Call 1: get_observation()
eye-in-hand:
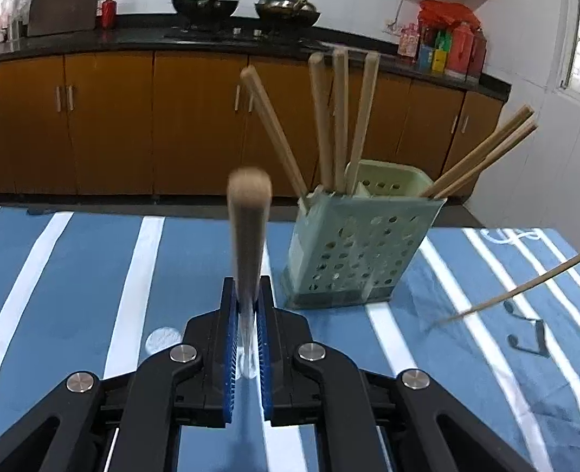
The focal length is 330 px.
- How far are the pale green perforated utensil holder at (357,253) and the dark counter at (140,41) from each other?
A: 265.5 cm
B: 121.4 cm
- B
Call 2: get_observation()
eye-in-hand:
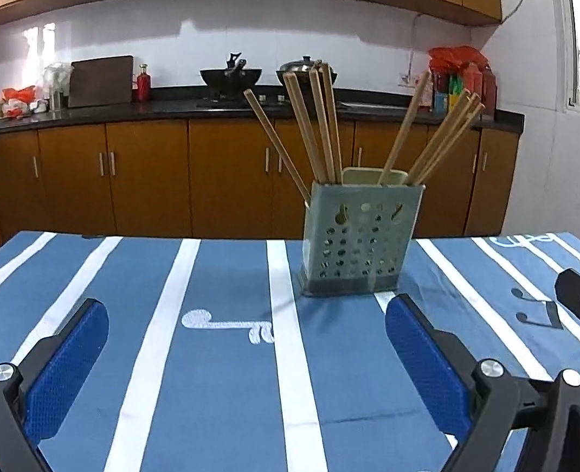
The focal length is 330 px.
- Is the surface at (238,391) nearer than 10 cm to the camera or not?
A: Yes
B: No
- B
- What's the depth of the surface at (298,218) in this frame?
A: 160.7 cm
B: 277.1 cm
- A
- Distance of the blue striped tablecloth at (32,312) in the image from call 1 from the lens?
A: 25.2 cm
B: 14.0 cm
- A
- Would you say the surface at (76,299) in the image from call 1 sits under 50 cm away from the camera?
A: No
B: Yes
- B
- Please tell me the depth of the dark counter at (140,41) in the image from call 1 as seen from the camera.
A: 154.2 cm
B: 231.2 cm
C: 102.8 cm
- C
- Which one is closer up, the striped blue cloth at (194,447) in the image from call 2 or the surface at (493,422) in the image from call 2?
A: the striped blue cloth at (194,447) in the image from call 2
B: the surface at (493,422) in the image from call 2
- B
